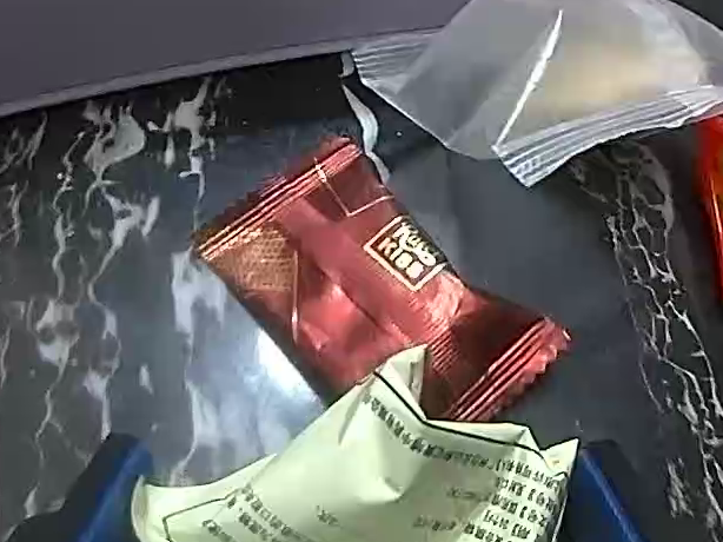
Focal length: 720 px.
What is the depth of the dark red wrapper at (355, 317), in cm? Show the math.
True size: about 3.5 cm
Edges: (309, 370), (426, 238)
Size in the image = sqrt((426 - 309)^2 + (370 - 238)^2) = 176 px
Distance = focal length * true size / size in the image = 720 * 3.5 / 176 = 14.3 cm
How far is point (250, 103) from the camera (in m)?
0.177
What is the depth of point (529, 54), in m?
0.126
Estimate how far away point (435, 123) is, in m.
0.160
